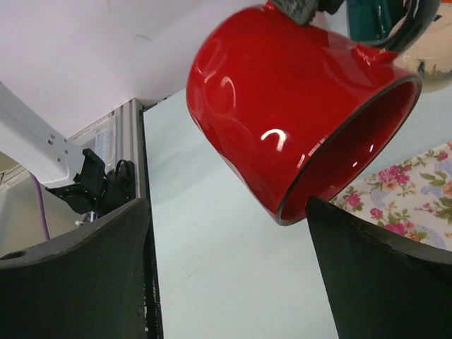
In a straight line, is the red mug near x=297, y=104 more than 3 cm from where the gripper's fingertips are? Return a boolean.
true
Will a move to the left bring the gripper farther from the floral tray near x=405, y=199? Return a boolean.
true
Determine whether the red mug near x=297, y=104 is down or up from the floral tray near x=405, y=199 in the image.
up
